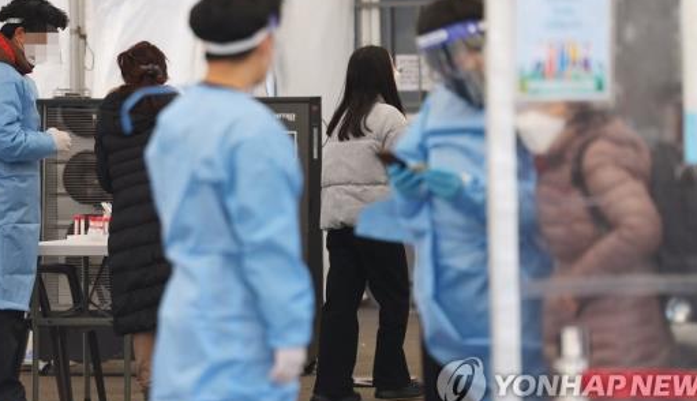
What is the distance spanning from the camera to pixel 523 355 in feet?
25.8

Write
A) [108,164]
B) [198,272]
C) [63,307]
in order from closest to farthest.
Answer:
[198,272], [108,164], [63,307]

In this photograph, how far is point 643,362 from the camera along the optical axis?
26.0 ft

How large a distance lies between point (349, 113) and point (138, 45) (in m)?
1.81

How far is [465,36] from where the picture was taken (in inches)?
356

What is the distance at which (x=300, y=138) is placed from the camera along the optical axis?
1861 cm

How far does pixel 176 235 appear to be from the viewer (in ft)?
24.2

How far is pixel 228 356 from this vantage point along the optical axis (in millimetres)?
7208

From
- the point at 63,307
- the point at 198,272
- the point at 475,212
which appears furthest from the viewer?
the point at 63,307

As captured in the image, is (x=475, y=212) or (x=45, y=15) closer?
(x=475, y=212)

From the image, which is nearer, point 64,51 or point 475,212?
point 475,212

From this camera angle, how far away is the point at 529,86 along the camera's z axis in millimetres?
7601

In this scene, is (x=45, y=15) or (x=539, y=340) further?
(x=45, y=15)

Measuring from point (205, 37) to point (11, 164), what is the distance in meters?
7.99

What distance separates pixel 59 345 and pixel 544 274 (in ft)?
29.2

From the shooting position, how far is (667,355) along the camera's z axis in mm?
7883

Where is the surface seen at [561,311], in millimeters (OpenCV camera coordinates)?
(495, 259, 7851)

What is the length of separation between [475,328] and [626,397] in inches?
39.3

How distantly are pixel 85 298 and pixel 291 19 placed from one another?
7.35m

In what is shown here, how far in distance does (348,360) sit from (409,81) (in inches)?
457

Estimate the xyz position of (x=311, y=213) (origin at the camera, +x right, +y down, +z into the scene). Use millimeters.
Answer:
(-204, 72, 18704)

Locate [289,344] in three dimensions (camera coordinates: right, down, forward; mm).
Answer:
(-124, 304, 7132)

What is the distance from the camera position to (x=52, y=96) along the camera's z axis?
20.4m
